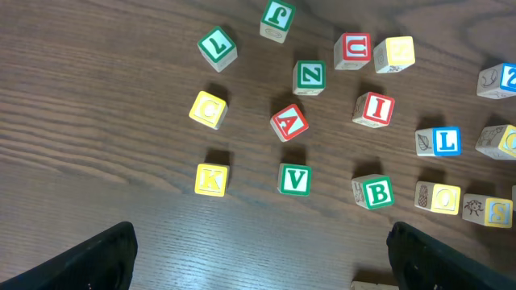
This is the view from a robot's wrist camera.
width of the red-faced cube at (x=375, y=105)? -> I'd estimate 3.7 cm.
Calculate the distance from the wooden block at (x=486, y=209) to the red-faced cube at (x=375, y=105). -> About 16.3 cm apart.
